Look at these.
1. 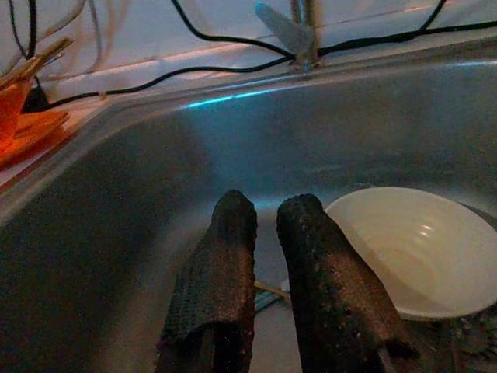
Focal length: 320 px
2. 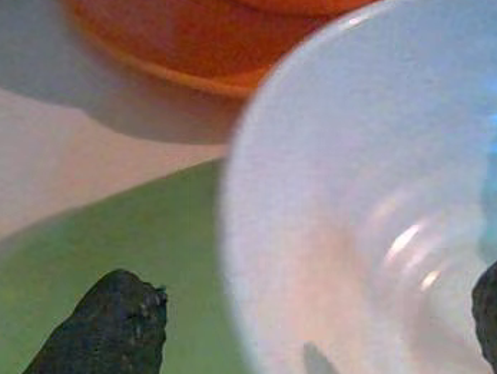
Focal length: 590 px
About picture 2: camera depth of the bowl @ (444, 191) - 6.4 inches
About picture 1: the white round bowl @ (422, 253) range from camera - 13.1 inches
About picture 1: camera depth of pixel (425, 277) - 12.4 inches
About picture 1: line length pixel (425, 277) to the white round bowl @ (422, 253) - 1.1 inches
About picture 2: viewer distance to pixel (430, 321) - 5.8 inches
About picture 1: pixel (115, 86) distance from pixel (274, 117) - 9.9 inches
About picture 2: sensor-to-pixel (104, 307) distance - 3.3 inches
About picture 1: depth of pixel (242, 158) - 15.9 inches
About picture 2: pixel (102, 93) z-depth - 9.4 inches
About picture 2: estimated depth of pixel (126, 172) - 8.3 inches
